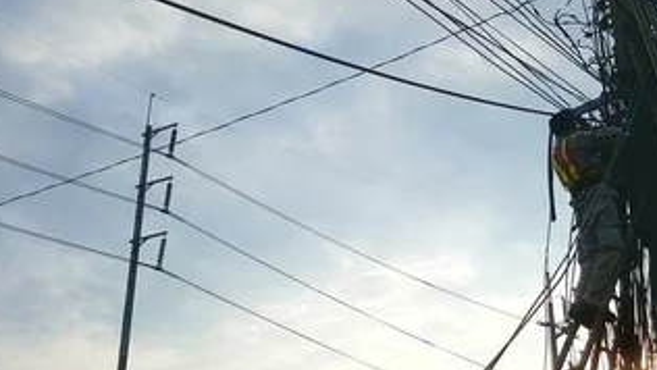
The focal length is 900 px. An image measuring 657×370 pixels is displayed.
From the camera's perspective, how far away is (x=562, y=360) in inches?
247

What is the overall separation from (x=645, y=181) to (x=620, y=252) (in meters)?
0.63

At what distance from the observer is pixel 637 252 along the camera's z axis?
6.68 metres

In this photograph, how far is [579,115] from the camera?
7639 millimetres

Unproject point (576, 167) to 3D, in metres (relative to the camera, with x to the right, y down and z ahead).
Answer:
(1.97, -0.14, 7.07)

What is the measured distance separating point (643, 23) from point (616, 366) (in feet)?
8.72

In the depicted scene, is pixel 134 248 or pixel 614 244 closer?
pixel 614 244

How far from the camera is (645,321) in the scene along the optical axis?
669 centimetres

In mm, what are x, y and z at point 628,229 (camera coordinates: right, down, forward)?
(2244, 333, 6622)

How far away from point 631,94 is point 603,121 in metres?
0.48

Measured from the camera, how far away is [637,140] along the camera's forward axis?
6.89 metres

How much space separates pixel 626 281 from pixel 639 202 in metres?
0.62

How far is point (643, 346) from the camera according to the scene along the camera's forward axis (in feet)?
22.1

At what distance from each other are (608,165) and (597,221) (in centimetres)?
44

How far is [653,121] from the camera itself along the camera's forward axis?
22.3ft

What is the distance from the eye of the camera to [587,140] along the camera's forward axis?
7.04 metres

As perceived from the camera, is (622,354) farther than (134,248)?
No

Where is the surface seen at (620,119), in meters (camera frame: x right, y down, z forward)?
(2.38, -0.53, 7.24)

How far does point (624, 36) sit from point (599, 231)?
1.70 m

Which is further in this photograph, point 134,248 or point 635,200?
point 134,248

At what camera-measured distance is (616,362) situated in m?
6.80
